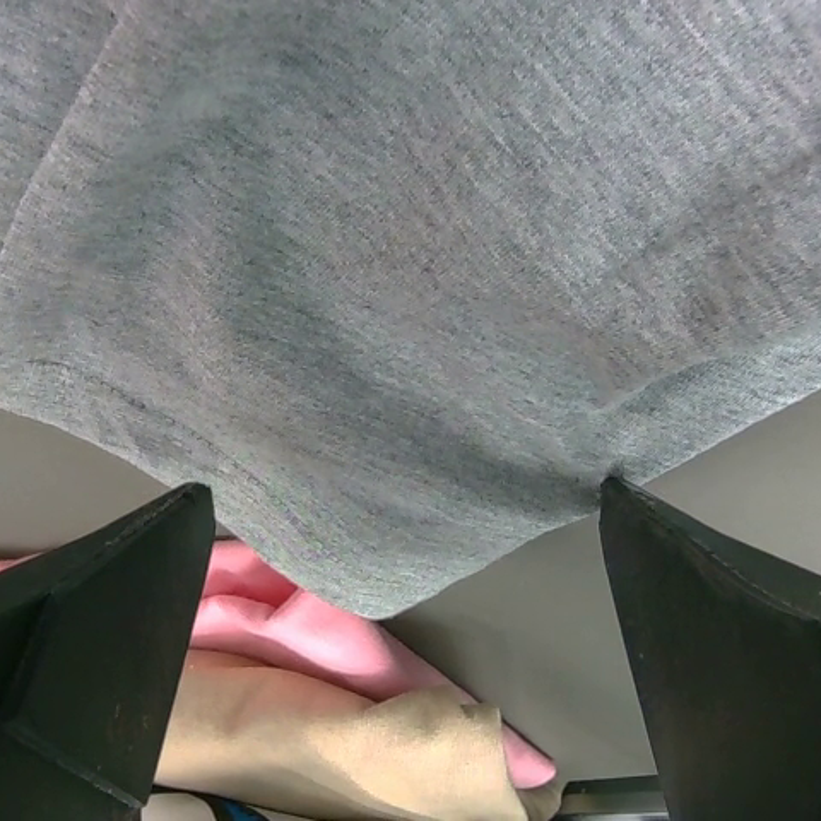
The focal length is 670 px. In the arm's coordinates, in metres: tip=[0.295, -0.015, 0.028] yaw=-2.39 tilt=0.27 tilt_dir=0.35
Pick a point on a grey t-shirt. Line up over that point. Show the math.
Grey t-shirt: pixel (387, 272)
Spot straight below the gripper: (403, 497)
Gap right in the picture ≈ -0.003 m
Gap up in the picture ≈ 0.056 m
Picture right, in the arm's axes = (cos(yaw), sin(yaw)) = (cos(-2.39), sin(-2.39)) = (-0.731, -0.683)
Picture up, in the arm's axes = (-sin(yaw), cos(yaw)) = (0.683, -0.731)
Move = gap right * picture right + gap up * picture up = -0.003 * (-0.731, -0.683) + 0.056 * (0.683, -0.731) = (0.040, -0.039) m
Goal = tip + move = (0.295, -0.015) + (0.040, -0.039) = (0.335, -0.054) m
Length of the move = sqrt(0.040^2 + (-0.039)^2) = 0.056 m
Lined up already (within 0.02 m)? 0.056 >= 0.02, so no
